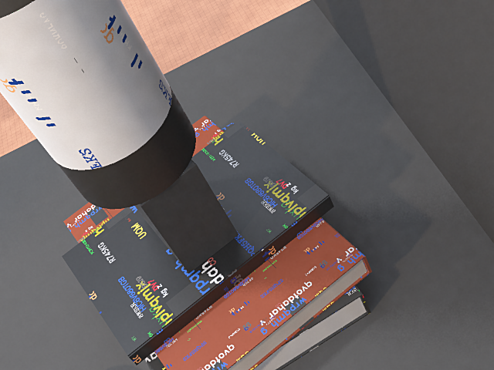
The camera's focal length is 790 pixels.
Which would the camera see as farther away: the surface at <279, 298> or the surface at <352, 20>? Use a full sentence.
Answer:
From the camera's viewpoint, the farther of the surface at <279, 298> and the surface at <352, 20> is the surface at <352, 20>.
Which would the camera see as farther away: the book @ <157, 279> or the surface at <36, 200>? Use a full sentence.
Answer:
From the camera's viewpoint, the farther of the book @ <157, 279> and the surface at <36, 200> is the surface at <36, 200>.
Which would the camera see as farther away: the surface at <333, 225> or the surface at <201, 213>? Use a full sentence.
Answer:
From the camera's viewpoint, the farther of the surface at <333, 225> and the surface at <201, 213> is the surface at <333, 225>.
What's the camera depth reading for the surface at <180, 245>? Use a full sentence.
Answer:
The range from the camera to the surface at <180, 245> is 538 millimetres.
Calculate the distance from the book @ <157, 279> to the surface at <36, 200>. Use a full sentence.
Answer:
The actual distance between the book @ <157, 279> and the surface at <36, 200> is close to 246 millimetres.
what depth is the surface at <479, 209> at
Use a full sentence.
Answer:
The surface at <479, 209> has a depth from the camera of 546 millimetres.
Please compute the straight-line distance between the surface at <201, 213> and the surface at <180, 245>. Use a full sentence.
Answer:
A straight line from the surface at <201, 213> to the surface at <180, 245> would be 27 millimetres long.
